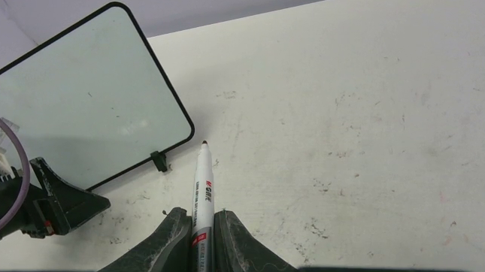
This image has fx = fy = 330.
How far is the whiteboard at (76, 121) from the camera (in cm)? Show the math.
Real span ≈ 20.7 cm
Opposite edges: (33, 49), (111, 179)
Apparent span = √((111 − 33)² + (179 − 49)²) = 152 px
Depth = focal length × real span / apparent span = 330 × 20.7 / 152 = 44.9 cm
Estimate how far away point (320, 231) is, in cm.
37.3
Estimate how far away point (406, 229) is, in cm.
33.9
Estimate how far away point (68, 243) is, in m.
0.512
